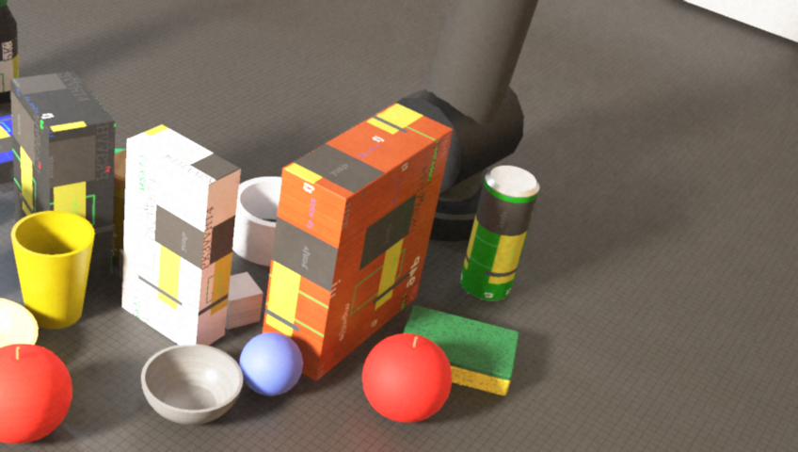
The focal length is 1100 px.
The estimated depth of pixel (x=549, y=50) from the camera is 165.4 cm.
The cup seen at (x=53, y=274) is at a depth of 93.1 cm.
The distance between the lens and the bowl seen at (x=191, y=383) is 94.0 cm.
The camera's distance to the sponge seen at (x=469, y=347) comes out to 100.8 cm.
